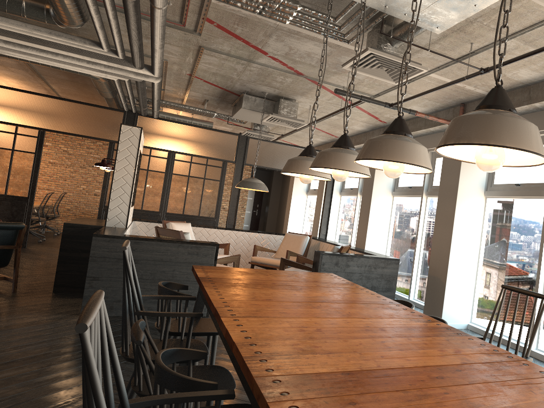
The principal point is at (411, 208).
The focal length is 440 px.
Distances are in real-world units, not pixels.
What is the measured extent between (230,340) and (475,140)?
3.97 ft

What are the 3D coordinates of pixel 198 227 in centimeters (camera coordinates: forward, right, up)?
(802, -387, -35)

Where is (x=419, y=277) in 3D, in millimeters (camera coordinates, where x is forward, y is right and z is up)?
(7478, 127, -1170)

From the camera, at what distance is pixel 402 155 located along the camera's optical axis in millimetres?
1846

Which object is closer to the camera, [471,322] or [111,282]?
[111,282]

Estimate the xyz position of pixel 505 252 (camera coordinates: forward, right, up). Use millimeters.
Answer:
(5778, 1222, -577)

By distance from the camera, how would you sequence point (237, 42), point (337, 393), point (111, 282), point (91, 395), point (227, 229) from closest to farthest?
1. point (91, 395)
2. point (337, 393)
3. point (111, 282)
4. point (237, 42)
5. point (227, 229)

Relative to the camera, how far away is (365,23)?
13.4 ft

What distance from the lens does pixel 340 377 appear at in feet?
4.66

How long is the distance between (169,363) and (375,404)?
0.91 meters

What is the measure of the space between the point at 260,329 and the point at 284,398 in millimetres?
711

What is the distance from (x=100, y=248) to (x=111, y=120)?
460 centimetres

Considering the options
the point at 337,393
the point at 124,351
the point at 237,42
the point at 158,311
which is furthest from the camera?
the point at 237,42

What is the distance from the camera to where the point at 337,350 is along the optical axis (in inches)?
67.3

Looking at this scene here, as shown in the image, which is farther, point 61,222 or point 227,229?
point 61,222

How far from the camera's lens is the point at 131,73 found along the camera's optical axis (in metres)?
5.45

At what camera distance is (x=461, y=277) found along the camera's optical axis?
602cm

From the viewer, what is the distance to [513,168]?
5887mm

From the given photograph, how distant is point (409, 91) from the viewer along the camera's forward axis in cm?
597

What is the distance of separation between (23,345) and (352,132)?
6.67m

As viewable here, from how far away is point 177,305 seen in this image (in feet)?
9.94

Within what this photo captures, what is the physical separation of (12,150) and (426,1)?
8912 millimetres
